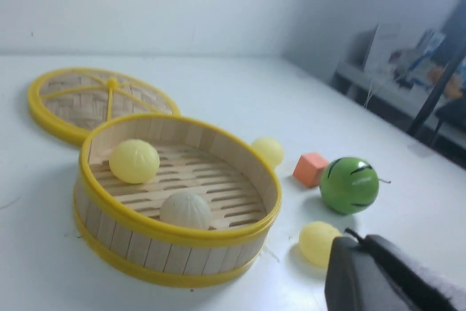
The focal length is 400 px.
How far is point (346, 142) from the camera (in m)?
0.776
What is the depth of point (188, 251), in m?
0.358
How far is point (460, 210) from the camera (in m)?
0.671
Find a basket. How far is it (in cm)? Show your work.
Pixel: (172, 255)
Endpoints: (80, 172), (268, 230)
Size in pixels = √((268 - 80)² + (230 - 172)²) = 197 px
Real size ≈ 19.1 cm
Distance = focal length · real size / size in pixels = 400 · 19.1 / 197 = 38.8 cm
